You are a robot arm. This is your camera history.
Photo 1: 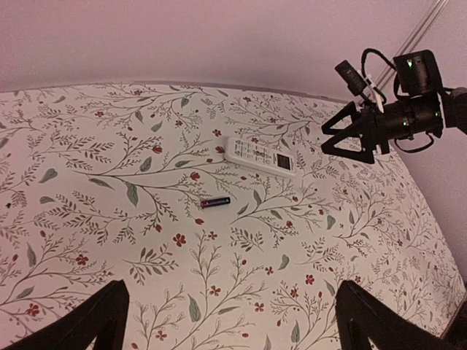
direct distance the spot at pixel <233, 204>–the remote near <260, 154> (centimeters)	10
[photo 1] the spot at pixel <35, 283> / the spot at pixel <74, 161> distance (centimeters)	18
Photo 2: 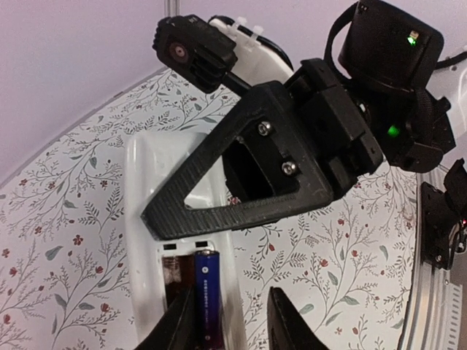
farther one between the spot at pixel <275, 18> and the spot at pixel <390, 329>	spot at pixel <275, 18>
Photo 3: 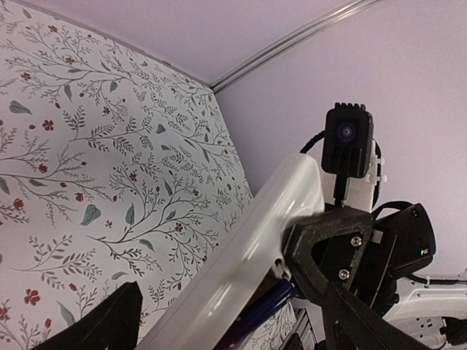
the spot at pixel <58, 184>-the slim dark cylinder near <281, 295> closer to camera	slim dark cylinder near <281, 295>
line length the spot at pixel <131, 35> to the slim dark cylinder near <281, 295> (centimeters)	56
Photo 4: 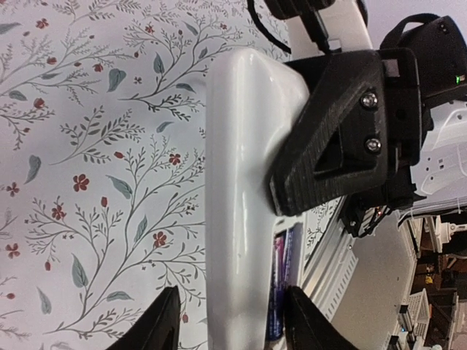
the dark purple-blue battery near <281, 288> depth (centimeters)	9
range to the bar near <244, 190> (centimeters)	7
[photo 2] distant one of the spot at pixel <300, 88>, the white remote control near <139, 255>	spot at pixel <300, 88>
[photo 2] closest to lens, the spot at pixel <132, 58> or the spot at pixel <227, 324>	spot at pixel <227, 324>
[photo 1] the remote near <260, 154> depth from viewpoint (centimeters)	42
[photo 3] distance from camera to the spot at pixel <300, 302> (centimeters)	64
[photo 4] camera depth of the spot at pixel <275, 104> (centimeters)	7
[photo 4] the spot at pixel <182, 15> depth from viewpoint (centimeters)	32
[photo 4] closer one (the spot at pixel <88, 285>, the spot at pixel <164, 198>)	spot at pixel <88, 285>
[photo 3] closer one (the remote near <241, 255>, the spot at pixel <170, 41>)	remote near <241, 255>
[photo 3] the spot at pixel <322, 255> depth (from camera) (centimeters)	14
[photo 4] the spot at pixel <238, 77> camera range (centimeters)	7
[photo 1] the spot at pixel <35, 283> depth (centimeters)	21
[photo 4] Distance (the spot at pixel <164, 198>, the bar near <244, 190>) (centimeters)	20
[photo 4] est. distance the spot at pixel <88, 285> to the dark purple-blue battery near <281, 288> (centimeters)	19
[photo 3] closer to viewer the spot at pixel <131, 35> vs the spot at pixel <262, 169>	spot at pixel <131, 35>
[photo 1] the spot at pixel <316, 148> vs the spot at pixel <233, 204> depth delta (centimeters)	15
